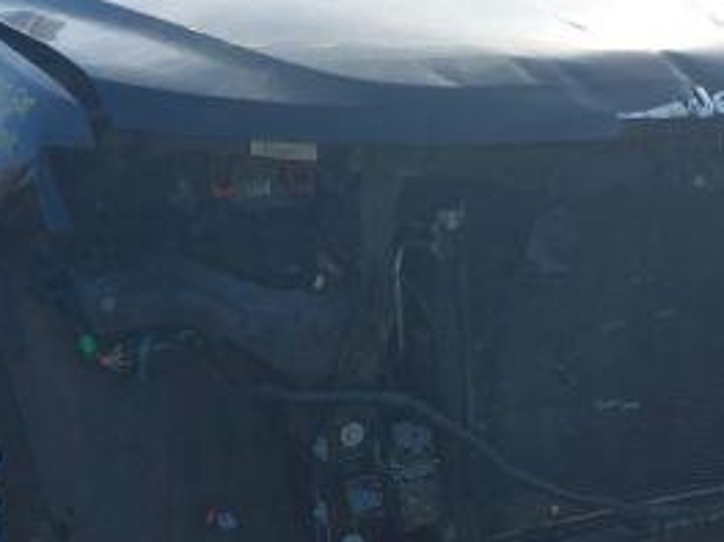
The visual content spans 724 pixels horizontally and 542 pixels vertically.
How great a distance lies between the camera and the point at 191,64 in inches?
106

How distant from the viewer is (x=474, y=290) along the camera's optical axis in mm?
2862

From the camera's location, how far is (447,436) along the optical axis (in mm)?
2753

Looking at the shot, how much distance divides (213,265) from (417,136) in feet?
1.43

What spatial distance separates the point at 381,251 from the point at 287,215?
0.20 meters

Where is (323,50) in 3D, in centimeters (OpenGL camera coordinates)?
(-7, 38, -273)

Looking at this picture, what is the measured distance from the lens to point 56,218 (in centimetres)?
271

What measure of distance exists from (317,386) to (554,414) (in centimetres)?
51

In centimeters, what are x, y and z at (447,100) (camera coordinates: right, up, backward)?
(14, 28, -260)

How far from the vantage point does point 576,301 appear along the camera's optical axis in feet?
9.59

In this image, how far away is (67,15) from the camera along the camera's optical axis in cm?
308

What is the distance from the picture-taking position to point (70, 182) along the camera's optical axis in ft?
9.05

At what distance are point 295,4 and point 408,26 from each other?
11.1 inches

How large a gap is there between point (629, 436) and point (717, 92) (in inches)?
26.4

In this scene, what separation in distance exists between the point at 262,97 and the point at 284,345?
16.2 inches

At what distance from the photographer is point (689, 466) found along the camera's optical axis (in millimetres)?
3049

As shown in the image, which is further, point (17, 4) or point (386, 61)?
point (17, 4)

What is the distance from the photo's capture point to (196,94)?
102 inches

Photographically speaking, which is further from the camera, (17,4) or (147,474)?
(17,4)

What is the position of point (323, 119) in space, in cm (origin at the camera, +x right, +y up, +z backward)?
(-6, 25, -256)
